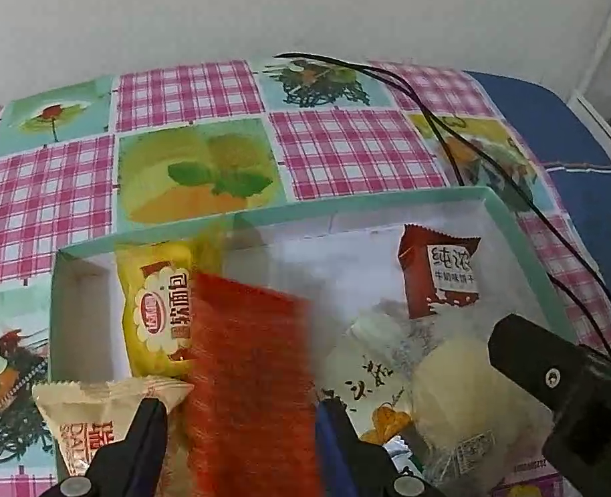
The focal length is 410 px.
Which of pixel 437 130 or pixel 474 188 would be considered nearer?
pixel 474 188

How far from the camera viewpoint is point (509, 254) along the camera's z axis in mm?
264

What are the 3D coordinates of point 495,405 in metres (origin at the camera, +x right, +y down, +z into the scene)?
(0.083, 0.062, 0.153)

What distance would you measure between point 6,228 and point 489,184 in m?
0.37

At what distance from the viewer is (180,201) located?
0.26 meters

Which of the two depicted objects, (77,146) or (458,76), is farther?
(458,76)

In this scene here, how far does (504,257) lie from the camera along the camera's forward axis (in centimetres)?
26.4

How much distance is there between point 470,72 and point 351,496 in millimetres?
489

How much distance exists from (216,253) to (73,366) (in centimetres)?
9.7

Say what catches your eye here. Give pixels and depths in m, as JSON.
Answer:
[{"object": "brown biscuit pack", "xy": [437, 280], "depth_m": 0.223}, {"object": "blurred orange-red packet", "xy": [254, 407], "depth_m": 0.140}, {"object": "yellow bread pack", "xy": [156, 313], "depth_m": 0.168}, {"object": "green-rimmed white box", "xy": [517, 240], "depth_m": 0.258}]

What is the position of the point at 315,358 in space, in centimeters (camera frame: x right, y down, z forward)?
(0.6, 5.8, 21.3)

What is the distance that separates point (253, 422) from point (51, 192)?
226 mm

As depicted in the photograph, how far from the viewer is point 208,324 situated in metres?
0.15

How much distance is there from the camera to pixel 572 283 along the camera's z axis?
10.99 inches

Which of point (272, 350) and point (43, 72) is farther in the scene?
point (43, 72)

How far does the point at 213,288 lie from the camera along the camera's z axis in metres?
0.17

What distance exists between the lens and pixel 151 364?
0.518 ft

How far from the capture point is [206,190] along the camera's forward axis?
268 mm
